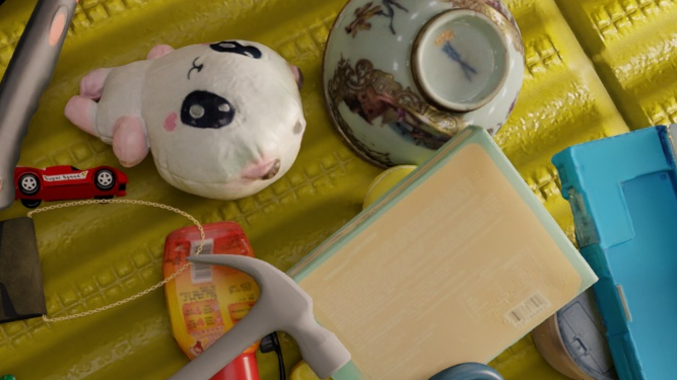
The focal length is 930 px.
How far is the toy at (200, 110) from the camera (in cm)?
68.8
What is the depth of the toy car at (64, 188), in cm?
69.2
